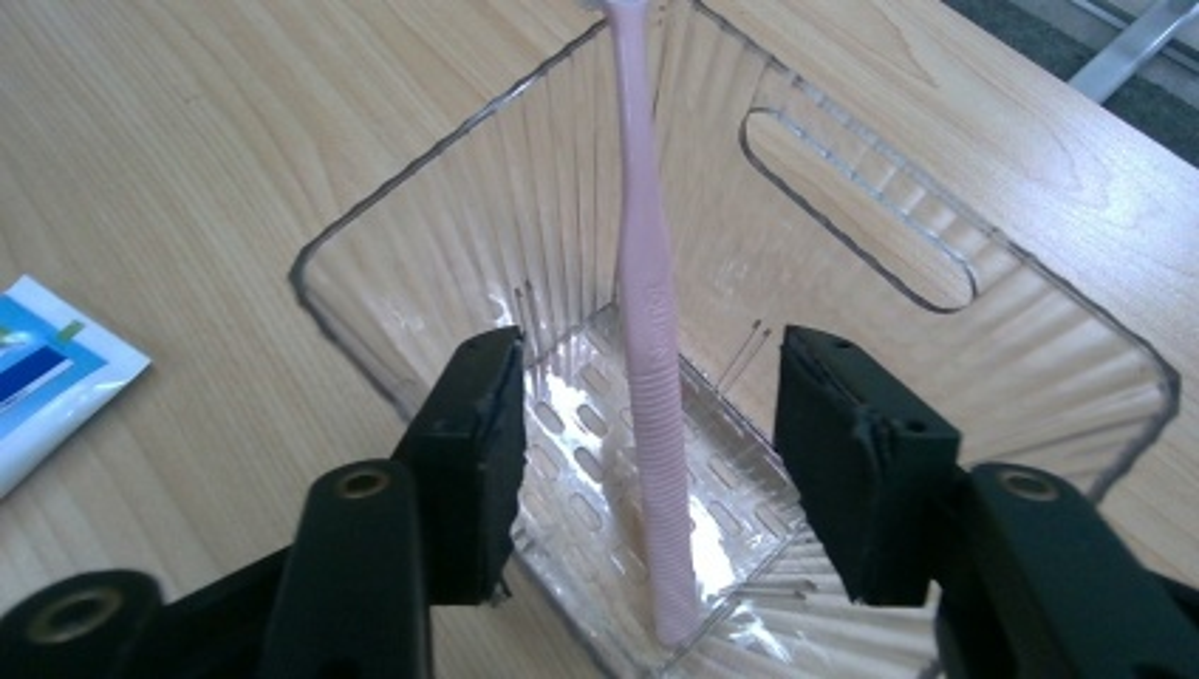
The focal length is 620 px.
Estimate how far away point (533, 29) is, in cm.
27.0
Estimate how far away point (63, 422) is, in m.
0.186
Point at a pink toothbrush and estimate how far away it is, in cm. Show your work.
Location: (651, 383)
Endpoints: (622, 325), (673, 321)
Span in the image = √((673 − 622)² + (325 − 321)²) = 51 px
Real span ≈ 1.1 cm
Depth = focal length × real span / span in the image = 620 × 1.1 / 51 = 13.4 cm
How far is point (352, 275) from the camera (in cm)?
11.2
